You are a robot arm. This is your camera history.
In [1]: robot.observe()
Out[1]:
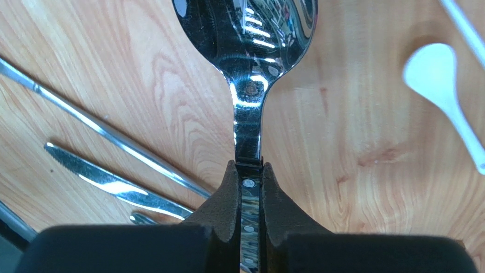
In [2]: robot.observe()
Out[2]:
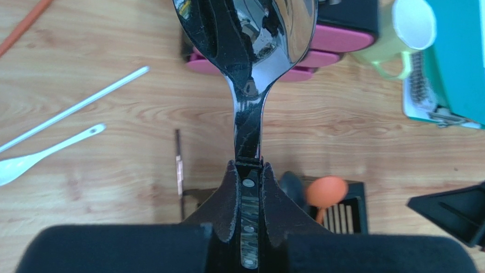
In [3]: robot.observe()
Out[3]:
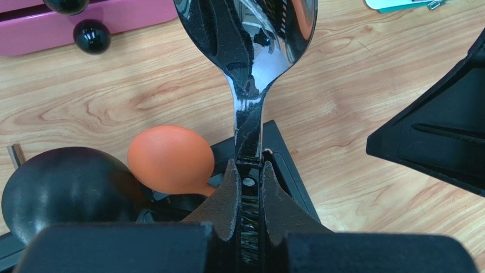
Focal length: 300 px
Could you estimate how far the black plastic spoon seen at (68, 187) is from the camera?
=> 12.9 centimeters
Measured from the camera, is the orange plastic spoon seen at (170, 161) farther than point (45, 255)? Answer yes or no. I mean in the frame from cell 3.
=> Yes
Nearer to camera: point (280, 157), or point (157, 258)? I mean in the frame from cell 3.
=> Point (157, 258)
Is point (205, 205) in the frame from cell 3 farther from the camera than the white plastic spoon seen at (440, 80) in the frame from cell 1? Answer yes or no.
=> No
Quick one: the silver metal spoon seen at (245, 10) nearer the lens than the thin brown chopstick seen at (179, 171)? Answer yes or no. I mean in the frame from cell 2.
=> Yes
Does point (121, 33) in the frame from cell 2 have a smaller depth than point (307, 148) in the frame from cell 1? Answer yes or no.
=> No
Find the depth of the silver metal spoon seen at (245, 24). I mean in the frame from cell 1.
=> 11.4 centimeters
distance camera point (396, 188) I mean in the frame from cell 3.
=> 33.4 centimeters
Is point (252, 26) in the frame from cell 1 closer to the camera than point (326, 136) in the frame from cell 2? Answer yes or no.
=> Yes
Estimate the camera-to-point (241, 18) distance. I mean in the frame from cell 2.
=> 11.5 centimeters
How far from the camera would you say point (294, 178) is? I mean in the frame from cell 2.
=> 27.6 centimeters
